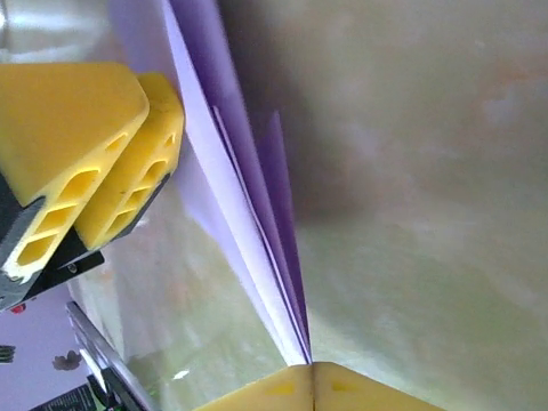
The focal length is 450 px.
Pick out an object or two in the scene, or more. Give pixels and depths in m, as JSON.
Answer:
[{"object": "folded layers", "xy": [239, 187], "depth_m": 0.116}]

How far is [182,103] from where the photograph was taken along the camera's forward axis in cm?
13.8

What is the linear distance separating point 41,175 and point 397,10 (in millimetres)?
83

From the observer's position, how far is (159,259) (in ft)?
0.800

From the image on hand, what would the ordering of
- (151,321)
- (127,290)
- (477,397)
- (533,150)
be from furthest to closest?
(127,290), (151,321), (477,397), (533,150)

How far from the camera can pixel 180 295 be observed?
231 mm

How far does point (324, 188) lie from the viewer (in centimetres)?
11.2

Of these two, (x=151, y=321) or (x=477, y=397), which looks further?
(x=151, y=321)

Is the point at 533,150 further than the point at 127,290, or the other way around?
the point at 127,290

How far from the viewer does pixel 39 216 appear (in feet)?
0.364

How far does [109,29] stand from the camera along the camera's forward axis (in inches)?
8.21

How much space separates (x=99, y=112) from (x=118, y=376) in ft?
1.413

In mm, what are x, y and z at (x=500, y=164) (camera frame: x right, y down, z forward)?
(38, -7, 72)

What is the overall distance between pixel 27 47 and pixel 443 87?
0.397 metres

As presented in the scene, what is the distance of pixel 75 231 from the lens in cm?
15.5

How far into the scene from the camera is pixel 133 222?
0.173 m

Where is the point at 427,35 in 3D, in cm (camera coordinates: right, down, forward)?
(2.7, -3.0, 7.7)

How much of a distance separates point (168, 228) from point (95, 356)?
1.491ft
